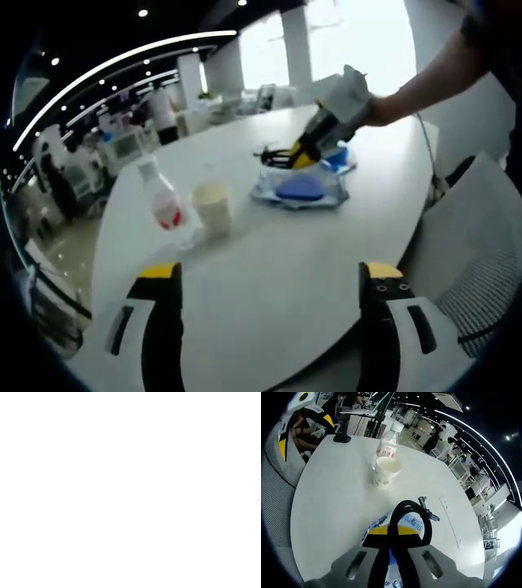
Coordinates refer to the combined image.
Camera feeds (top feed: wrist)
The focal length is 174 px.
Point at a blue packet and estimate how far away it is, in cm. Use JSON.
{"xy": [303, 188], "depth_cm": 38.8}
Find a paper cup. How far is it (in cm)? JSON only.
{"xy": [213, 205], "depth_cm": 26.3}
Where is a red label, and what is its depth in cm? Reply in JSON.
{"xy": [170, 218], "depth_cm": 23.9}
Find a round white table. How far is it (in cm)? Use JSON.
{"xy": [285, 262], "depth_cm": 25.4}
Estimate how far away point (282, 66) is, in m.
2.795
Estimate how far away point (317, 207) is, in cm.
35.0
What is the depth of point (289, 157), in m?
0.311
